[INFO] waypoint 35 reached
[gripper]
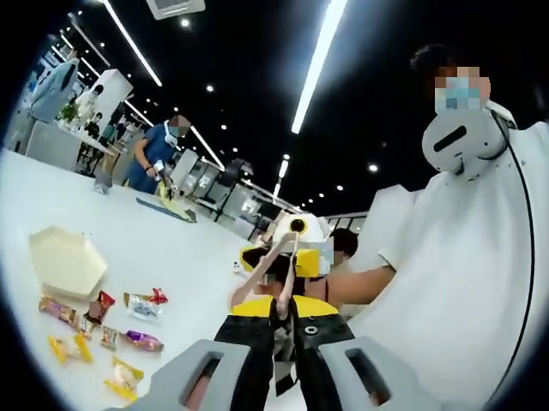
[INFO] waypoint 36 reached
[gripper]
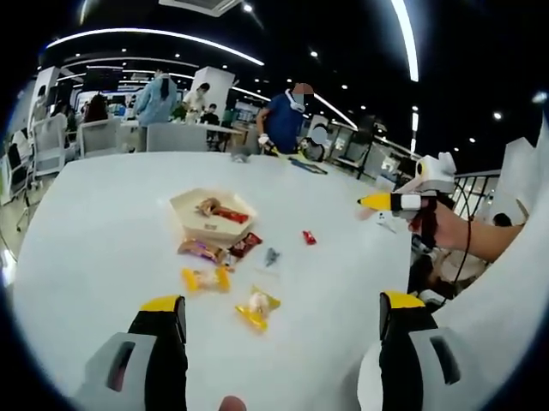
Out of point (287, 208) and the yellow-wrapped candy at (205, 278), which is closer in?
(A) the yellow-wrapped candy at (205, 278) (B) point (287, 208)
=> A
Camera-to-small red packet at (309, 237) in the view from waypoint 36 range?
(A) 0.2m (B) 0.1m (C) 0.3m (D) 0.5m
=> D
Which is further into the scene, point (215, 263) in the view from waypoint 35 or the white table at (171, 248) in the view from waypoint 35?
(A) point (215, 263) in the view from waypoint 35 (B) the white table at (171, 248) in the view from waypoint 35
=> A
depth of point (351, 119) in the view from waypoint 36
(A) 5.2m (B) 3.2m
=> A
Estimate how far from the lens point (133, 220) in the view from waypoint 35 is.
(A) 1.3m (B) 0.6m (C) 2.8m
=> B
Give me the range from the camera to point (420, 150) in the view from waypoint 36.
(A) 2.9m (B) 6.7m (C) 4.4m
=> C
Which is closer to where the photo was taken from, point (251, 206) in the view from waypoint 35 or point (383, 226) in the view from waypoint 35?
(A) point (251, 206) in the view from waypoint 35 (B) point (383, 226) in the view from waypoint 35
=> B
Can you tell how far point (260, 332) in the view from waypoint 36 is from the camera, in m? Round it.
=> 0.2m.
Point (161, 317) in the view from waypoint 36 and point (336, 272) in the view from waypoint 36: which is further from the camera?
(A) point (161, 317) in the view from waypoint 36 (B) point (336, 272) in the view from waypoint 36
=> B
